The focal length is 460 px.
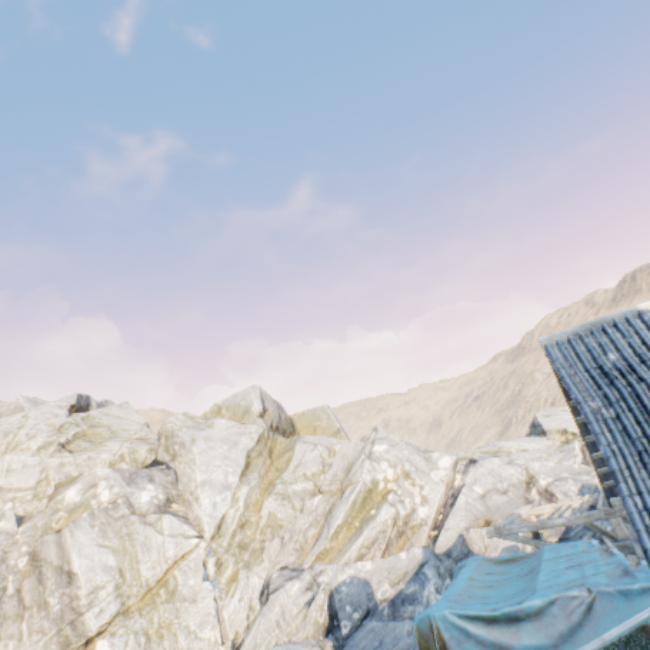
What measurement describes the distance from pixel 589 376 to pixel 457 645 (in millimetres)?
4182

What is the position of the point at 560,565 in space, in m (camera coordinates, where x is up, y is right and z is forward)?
(-3.59, 3.57, 7.29)

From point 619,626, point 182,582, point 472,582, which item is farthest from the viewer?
point 182,582

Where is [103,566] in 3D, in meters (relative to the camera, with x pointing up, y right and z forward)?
(-11.20, -10.40, 22.54)

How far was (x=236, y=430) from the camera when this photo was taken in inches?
1132

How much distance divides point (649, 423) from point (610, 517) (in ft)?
22.3

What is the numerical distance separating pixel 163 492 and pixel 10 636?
8.15 metres

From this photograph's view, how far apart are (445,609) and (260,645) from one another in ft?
49.0

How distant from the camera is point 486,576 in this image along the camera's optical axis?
8126 mm

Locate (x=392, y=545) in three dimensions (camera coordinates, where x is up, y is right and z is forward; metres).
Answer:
(-9.21, 2.83, 20.30)

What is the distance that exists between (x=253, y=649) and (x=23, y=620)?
37.8 ft

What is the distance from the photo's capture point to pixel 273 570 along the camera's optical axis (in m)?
22.1

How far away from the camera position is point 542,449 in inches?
1104

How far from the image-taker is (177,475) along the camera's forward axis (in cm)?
2689

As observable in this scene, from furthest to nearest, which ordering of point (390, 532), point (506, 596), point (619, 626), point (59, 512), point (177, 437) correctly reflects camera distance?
point (177, 437), point (59, 512), point (390, 532), point (506, 596), point (619, 626)

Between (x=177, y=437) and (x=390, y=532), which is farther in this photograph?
(x=177, y=437)

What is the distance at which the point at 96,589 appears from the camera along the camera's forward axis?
21867 mm

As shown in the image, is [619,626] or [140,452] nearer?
[619,626]

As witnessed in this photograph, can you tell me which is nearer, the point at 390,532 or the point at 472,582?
the point at 472,582

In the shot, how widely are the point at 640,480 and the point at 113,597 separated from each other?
23.3 m

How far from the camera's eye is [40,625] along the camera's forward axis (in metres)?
21.8

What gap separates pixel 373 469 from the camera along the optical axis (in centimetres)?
2267

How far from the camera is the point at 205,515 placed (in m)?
24.0
